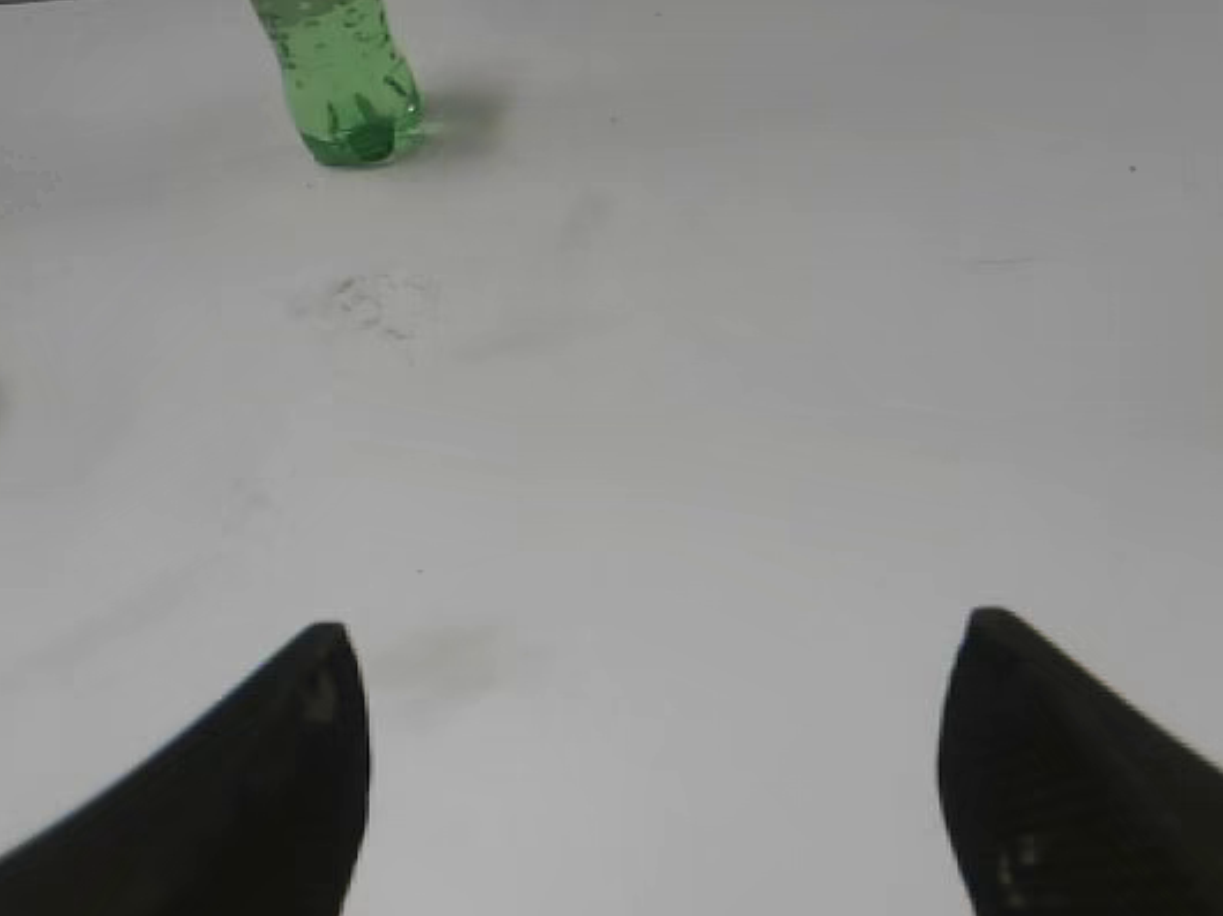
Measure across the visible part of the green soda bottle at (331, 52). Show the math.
Actual span ≈ 5.1 cm
Opposite edges: (282, 72), (389, 29)
Span in pixels = sqrt((389 - 282)^2 + (72 - 29)^2) = 115 px
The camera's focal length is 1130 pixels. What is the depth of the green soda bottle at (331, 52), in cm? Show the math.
Distance from the camera = focal length * actual span / span in pixels = 1130 * 5.1 / 115 = 50.1 cm
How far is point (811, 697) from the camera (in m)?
0.368
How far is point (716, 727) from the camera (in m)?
0.363
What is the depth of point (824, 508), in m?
0.410
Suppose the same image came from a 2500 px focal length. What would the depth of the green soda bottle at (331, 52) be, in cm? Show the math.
Distance from the camera = focal length * actual span / span in pixels = 2500 * 5.1 / 115 = 110.9 cm
